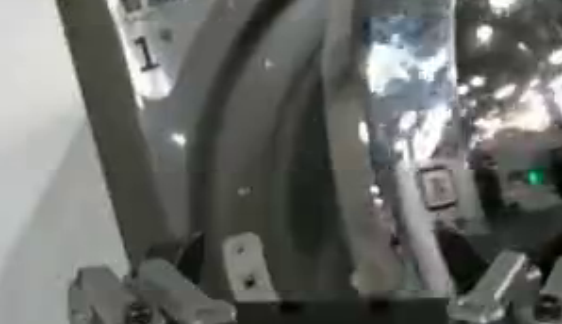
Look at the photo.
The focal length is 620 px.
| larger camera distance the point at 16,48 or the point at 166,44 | The point at 16,48. |
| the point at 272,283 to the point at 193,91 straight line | 18.1 cm. |
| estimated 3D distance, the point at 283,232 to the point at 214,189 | 7.0 cm. |
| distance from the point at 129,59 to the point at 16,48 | 75.6 cm. |
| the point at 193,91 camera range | 55.7 cm. |
